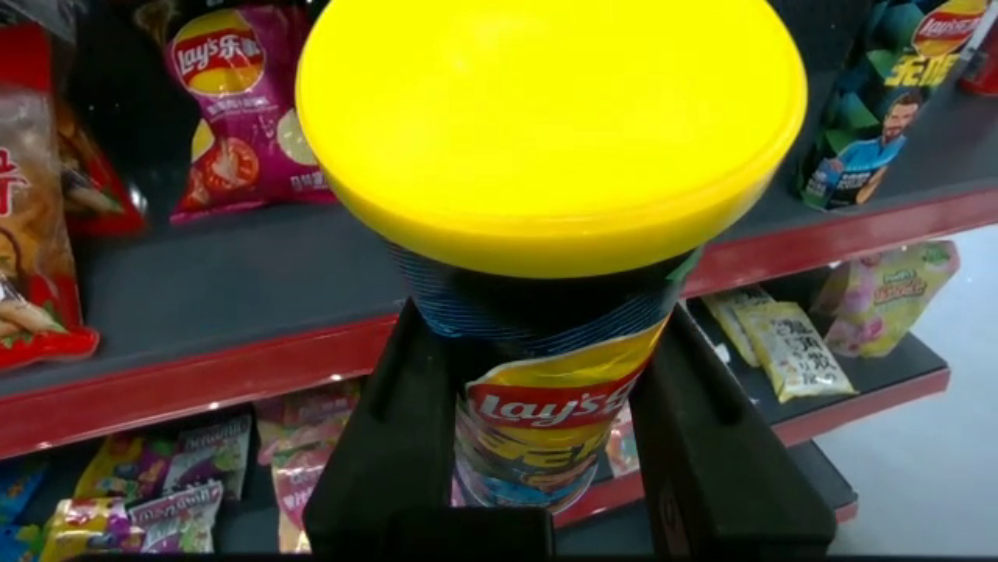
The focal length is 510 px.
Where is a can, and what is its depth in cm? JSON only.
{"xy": [916, 32], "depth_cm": 36.7}
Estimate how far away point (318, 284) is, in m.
0.375
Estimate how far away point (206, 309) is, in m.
0.359
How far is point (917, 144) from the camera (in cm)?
54.1
